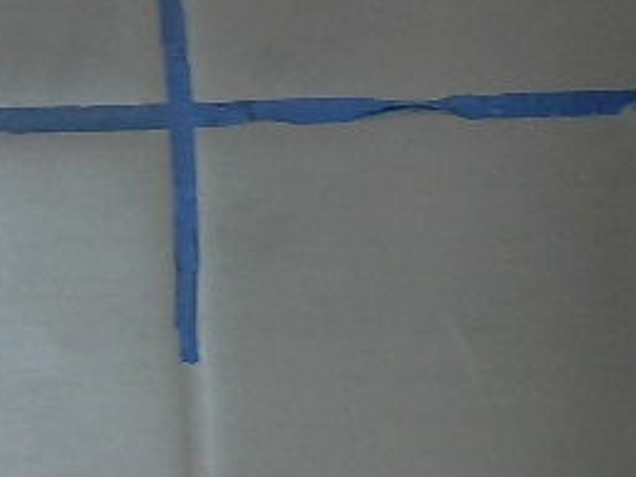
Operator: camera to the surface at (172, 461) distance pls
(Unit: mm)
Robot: About 485 millimetres.
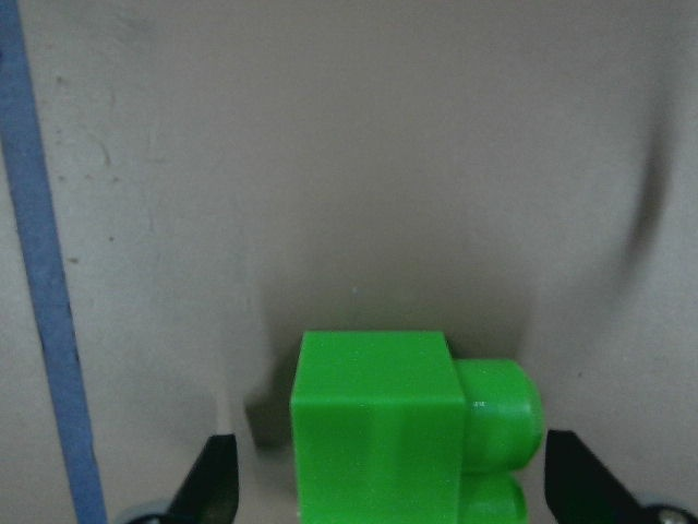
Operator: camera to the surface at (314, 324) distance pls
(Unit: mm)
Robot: About 139 millimetres.
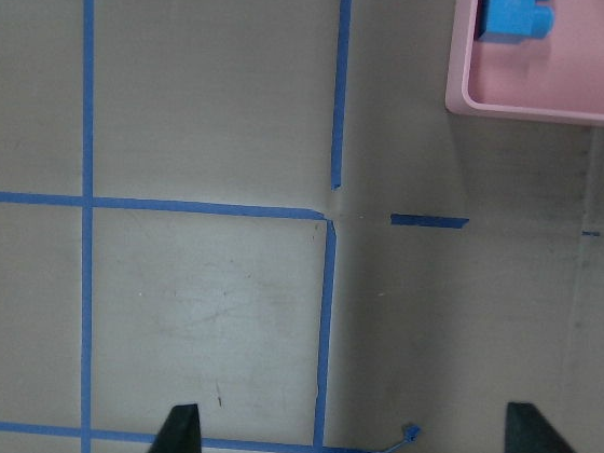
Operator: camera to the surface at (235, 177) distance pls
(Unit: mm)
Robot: About 482 millimetres.
